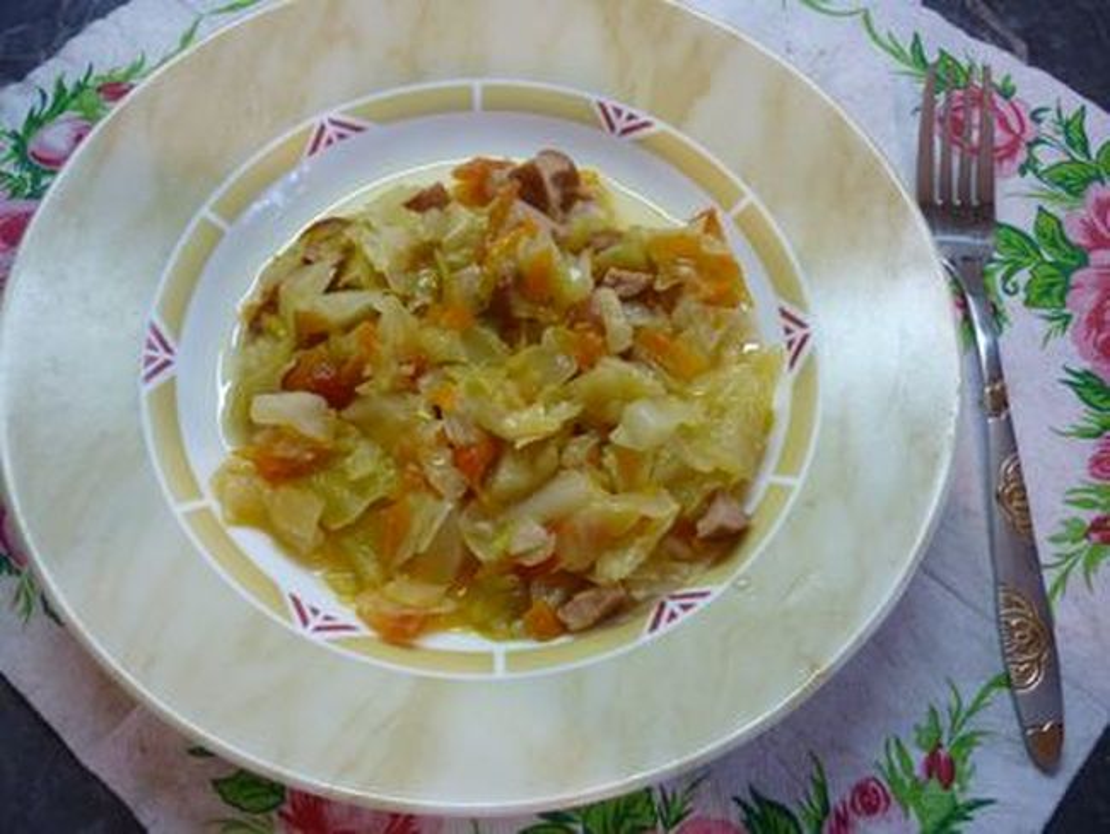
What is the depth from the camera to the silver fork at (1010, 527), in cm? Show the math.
Edge pixels: (953, 88), (1033, 763)
True size across the line of sight ~ 18.0 cm
Size in the image = sqrt((1033 - 953)**2 + (763 - 88)**2) = 680 px
Focal length ~ 1060 px
Depth = focal length * true size / size in the image = 1060 * 18.0 / 680 = 28.1 cm
